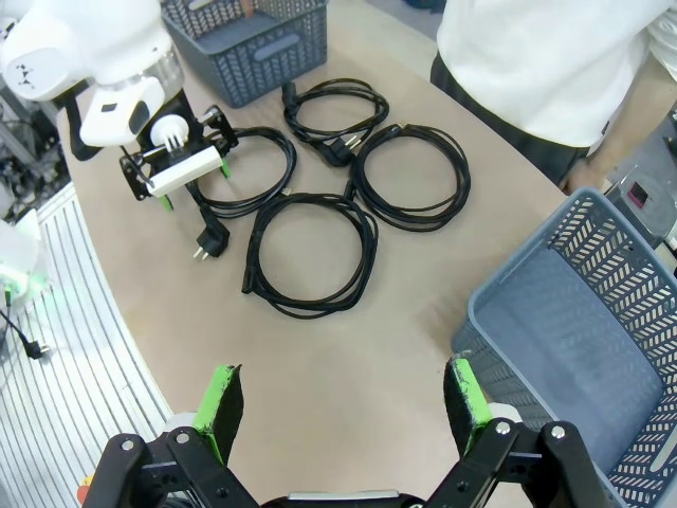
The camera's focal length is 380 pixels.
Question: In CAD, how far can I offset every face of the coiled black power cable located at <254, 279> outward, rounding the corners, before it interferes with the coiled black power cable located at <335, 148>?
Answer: Roughly 44mm.

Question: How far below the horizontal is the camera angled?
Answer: Roughly 65 degrees.

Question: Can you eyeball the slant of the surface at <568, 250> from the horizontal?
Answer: Roughly 87 degrees.

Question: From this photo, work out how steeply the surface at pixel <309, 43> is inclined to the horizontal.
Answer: Roughly 87 degrees.

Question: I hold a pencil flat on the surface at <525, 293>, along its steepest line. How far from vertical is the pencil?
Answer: Roughly 90 degrees.

